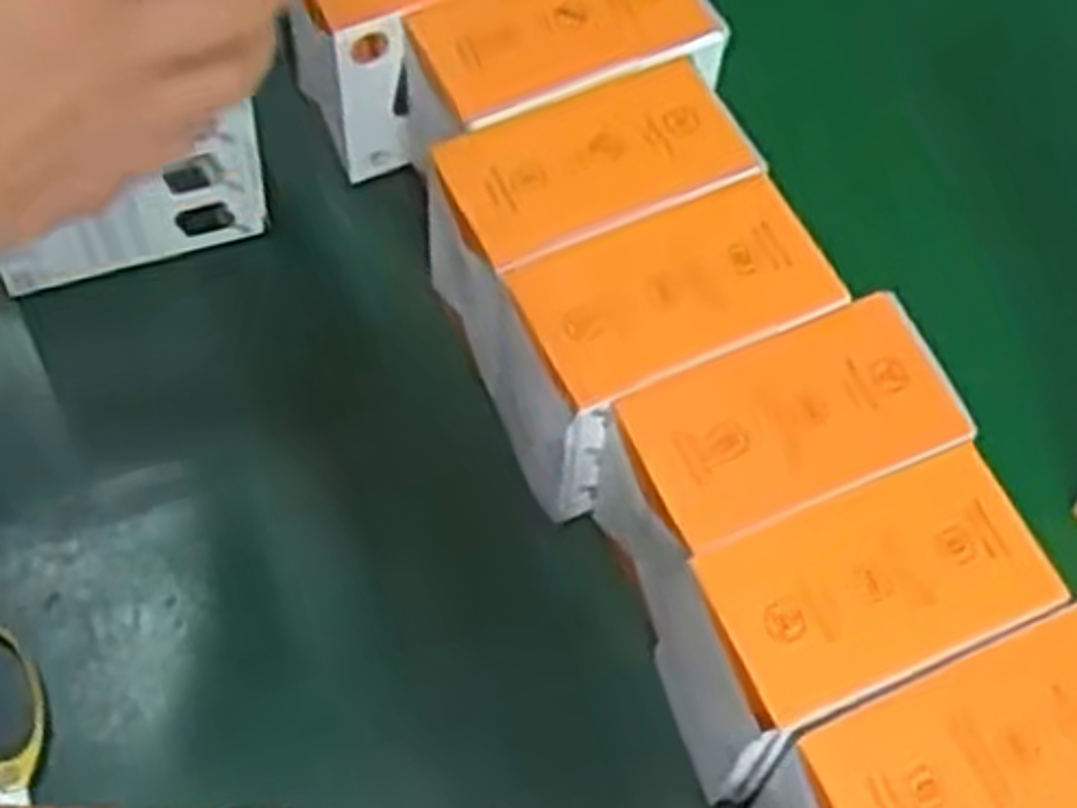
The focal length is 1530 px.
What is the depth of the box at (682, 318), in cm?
58.0
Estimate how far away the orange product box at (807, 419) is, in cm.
56.4
